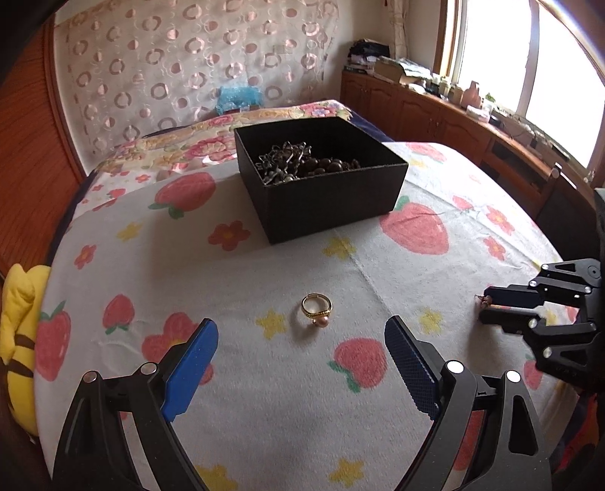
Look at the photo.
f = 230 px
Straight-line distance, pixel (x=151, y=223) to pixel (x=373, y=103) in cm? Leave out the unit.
192.5

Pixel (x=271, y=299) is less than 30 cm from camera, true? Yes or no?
yes

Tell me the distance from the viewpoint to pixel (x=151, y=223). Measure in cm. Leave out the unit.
19.9

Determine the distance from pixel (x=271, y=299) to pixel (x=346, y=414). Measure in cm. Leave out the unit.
8.8

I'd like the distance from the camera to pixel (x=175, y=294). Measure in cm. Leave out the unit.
15.0

